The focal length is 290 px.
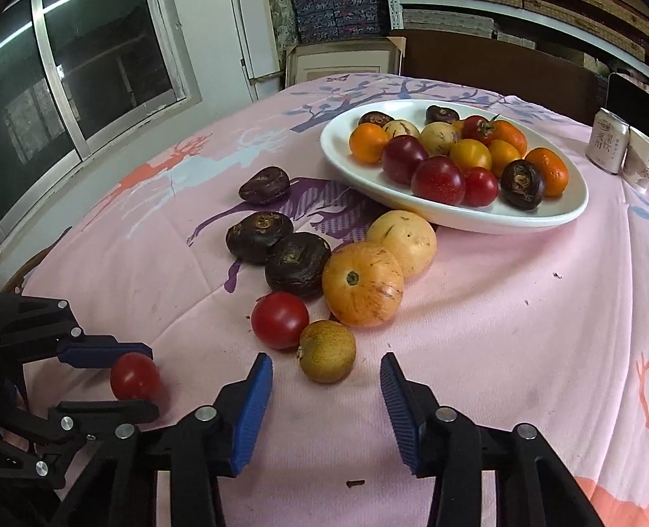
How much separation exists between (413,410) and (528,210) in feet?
0.64

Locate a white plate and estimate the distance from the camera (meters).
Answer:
(488, 221), 0.143 meters

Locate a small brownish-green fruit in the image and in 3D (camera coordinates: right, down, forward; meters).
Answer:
(327, 343), at (0.001, 0.035, 0.120)

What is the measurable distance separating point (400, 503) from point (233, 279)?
0.16m

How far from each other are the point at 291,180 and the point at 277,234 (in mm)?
101

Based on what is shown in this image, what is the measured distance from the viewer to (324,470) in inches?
3.80

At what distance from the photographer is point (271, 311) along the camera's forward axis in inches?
5.27

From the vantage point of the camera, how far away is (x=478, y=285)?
0.503 feet

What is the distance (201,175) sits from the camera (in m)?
0.30

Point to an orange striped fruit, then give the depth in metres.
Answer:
[363, 284], 0.132 metres

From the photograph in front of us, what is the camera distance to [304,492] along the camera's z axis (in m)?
0.09

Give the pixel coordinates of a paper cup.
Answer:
[645, 161]

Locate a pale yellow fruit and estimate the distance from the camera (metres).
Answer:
(403,242), 0.149 metres

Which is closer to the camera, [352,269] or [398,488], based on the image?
[398,488]

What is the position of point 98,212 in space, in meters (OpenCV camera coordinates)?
(-0.311, -0.078, 0.298)

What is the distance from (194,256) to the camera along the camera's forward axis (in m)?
0.21

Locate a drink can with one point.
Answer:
(611, 140)

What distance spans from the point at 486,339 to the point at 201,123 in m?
1.44

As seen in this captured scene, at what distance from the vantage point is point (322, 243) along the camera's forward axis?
0.17 m

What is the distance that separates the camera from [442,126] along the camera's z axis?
0.715 feet

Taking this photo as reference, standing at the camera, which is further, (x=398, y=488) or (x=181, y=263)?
(x=181, y=263)

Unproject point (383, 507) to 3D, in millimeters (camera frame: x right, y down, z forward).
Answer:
(24, 96, 81)
